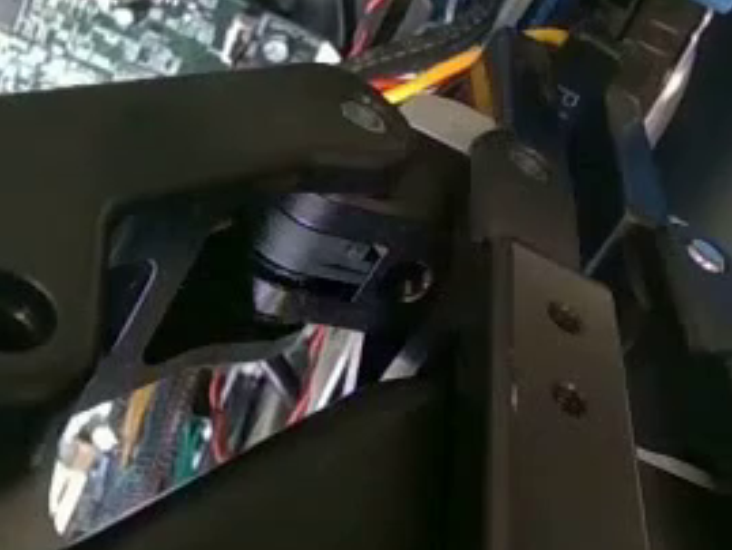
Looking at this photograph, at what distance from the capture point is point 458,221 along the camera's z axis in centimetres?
11.1

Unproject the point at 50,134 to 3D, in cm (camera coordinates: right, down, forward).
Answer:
(-2.5, -1.1, 8.8)

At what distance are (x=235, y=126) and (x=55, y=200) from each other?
0.02 meters

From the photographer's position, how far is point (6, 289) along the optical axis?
0.08 meters

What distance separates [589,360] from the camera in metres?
0.09

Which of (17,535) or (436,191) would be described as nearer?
(17,535)

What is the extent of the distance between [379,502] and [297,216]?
35mm

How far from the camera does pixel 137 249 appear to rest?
0.297 feet

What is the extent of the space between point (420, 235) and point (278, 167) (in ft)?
0.06

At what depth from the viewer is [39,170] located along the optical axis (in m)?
0.09

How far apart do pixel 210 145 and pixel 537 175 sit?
0.04m

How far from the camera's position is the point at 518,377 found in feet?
0.28

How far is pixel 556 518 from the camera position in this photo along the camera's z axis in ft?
0.24

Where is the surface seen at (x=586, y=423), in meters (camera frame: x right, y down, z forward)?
(0.017, 0.011, 0.082)

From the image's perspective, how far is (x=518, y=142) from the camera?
126 mm

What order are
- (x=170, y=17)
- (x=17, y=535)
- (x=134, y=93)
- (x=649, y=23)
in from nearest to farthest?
1. (x=17, y=535)
2. (x=134, y=93)
3. (x=649, y=23)
4. (x=170, y=17)

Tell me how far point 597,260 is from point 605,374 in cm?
3.7

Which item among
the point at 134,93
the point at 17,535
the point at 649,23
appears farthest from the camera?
the point at 649,23

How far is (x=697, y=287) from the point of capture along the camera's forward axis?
0.12m

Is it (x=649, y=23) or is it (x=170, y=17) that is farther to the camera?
(x=170, y=17)

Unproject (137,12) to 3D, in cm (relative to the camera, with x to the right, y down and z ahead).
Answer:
(-6.1, -7.1, 29.5)
